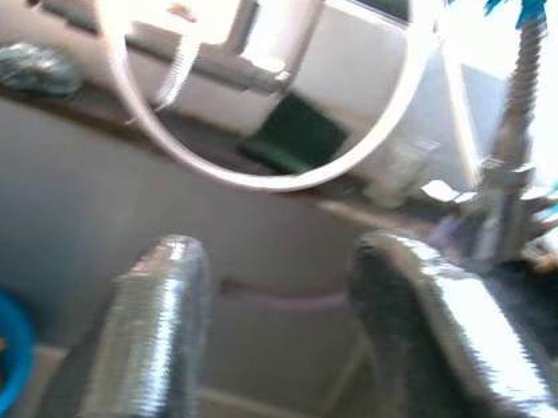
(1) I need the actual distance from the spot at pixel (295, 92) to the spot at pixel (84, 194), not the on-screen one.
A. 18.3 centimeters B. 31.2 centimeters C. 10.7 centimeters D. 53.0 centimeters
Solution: A
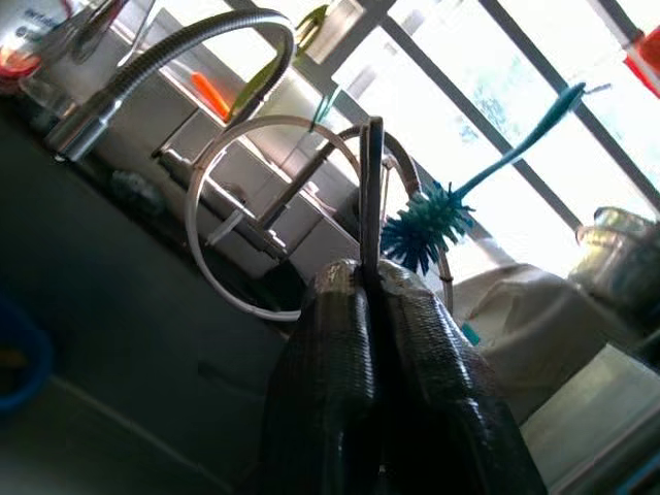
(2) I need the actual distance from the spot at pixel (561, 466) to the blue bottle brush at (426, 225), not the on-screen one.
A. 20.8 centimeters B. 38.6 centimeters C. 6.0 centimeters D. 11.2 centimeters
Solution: A
